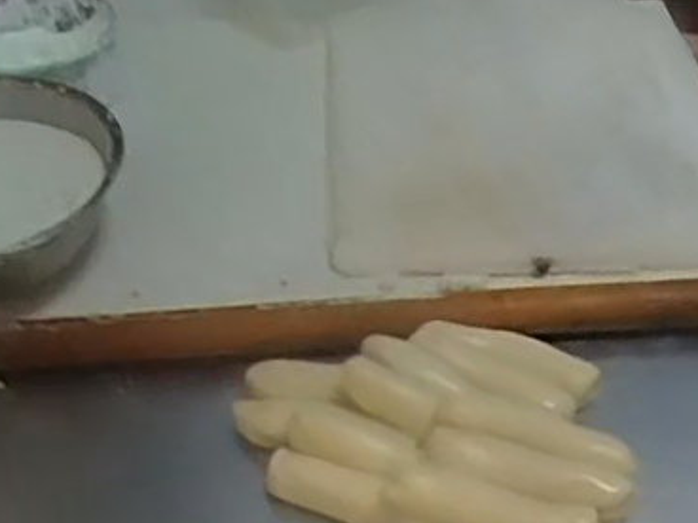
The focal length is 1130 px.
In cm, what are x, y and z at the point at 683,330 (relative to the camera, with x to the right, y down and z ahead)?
(22.0, 4.5, 73.6)

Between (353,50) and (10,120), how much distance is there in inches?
12.89

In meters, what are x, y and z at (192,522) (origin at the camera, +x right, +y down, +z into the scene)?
(-0.087, 0.145, 0.623)

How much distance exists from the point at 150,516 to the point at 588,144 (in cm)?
47.3

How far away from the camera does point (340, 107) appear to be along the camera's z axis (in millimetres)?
1025

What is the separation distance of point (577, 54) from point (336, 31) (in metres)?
0.220

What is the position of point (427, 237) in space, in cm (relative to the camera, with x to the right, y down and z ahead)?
(5.3, -1.6, 76.0)

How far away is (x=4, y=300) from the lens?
2.393 feet

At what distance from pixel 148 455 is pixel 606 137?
1.464ft

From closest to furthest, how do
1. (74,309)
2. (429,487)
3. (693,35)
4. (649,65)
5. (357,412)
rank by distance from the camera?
(429,487), (357,412), (74,309), (649,65), (693,35)

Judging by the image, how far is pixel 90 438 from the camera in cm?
66.6

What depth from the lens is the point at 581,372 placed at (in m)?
0.687

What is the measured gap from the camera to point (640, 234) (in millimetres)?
777

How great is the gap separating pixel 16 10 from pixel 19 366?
0.373m

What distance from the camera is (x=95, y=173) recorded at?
0.769 m

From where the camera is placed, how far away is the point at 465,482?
1.971 ft

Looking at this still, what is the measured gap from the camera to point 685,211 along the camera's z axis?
79.5 cm

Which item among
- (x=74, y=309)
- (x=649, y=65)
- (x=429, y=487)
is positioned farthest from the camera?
(x=649, y=65)

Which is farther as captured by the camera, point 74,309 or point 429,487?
point 74,309

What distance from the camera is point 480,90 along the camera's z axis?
102.0 centimetres

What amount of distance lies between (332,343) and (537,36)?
462 mm

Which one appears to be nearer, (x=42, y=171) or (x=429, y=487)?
(x=429, y=487)

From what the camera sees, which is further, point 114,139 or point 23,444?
point 114,139
